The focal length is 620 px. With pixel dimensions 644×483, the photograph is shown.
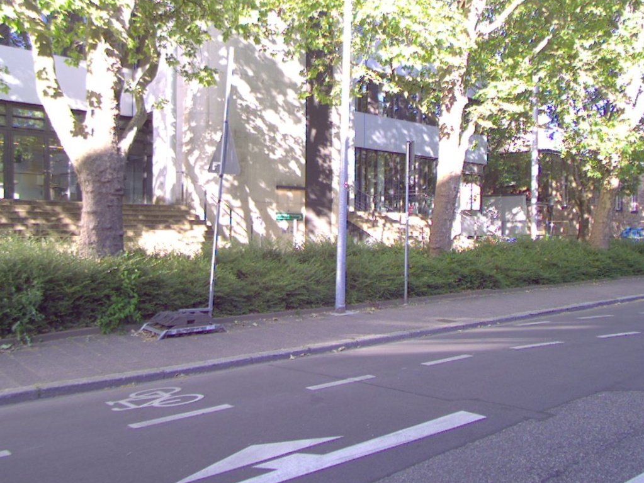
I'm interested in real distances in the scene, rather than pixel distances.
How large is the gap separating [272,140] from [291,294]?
10.7 m

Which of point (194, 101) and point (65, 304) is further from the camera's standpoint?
point (194, 101)

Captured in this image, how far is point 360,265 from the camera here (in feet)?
42.9

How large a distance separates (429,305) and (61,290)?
716cm

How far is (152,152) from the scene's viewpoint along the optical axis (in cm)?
2112

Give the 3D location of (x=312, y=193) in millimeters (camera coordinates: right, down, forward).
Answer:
(-354, -1657, 22255)

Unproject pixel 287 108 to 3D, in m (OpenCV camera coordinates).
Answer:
(-1.19, -4.37, 21.29)

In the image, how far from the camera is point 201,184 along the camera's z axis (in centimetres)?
1971

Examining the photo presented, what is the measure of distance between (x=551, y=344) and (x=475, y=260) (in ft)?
20.6

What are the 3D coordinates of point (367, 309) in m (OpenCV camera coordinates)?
(0.84, 1.21, 11.67)

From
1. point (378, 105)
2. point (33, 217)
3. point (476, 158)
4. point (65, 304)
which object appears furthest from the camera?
point (476, 158)

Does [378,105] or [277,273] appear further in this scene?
[378,105]

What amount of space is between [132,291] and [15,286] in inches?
62.6

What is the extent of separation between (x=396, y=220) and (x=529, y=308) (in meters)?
12.7

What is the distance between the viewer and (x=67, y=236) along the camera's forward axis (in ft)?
32.4

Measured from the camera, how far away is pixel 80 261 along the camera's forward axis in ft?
28.0

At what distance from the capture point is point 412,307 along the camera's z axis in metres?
12.1

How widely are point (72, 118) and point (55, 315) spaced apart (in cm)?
292

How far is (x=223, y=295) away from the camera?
32.6 feet

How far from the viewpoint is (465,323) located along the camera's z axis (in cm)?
1103

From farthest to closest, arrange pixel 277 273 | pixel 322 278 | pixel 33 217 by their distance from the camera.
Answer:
pixel 33 217
pixel 322 278
pixel 277 273

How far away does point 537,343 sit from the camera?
9.07m

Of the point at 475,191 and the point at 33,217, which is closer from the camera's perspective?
the point at 33,217
